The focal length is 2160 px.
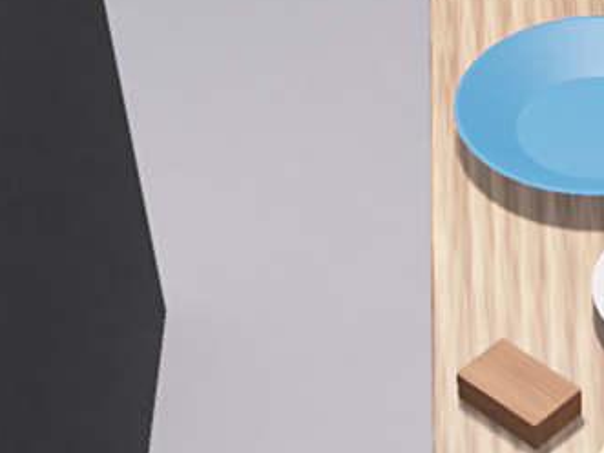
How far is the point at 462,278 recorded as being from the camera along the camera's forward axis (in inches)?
47.97

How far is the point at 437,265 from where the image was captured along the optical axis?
4.030 ft

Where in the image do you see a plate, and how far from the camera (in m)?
(597,105), 1.314 m

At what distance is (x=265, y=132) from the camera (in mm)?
2701

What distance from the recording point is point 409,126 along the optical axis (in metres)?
2.680

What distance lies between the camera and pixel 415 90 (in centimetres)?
273.3

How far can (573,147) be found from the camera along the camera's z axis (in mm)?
1287

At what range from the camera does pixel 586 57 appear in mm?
1341
